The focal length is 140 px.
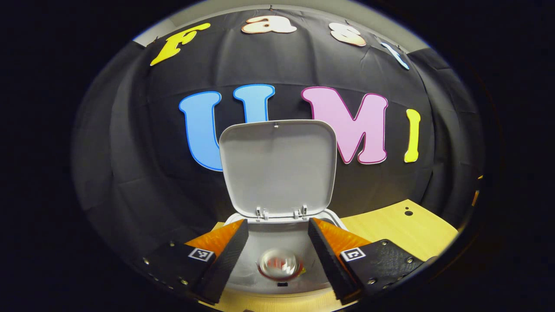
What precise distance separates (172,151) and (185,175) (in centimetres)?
12.0

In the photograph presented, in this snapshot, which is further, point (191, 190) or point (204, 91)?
point (191, 190)

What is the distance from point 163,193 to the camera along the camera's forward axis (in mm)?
468

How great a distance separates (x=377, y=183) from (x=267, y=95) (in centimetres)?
59.6

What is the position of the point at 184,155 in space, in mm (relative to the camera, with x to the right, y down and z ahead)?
(-348, -20, 428)

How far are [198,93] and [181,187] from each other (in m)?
0.422

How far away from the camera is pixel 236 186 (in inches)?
9.25

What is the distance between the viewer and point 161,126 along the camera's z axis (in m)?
0.392

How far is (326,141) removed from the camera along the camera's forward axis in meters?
0.215

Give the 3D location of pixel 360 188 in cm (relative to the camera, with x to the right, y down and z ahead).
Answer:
(34.8, 13.4, 50.2)

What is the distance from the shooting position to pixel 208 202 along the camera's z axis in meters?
0.493

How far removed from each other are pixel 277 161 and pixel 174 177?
49.3 centimetres

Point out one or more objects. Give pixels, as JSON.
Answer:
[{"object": "black cloth wall", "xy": [130, 142]}, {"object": "wooden counter", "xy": [390, 229]}, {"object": "pop can", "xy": [279, 264]}, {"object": "open bin", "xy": [278, 242]}]

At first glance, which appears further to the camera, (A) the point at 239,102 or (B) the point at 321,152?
(A) the point at 239,102

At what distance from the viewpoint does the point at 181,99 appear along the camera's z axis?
0.371 m

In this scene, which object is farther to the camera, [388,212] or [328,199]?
[388,212]

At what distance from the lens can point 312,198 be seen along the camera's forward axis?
9.48 inches

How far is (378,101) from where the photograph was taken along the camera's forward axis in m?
0.391
